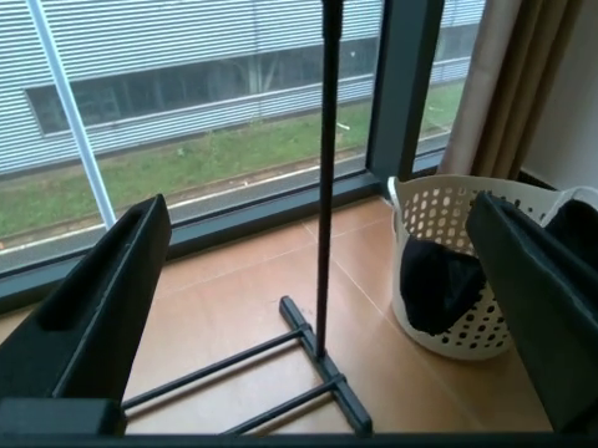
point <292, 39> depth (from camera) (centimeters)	113.8
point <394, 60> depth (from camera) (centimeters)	125.6
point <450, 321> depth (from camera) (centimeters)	74.5
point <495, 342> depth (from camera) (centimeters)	90.1
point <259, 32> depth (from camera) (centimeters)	108.2
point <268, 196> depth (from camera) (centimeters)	137.2
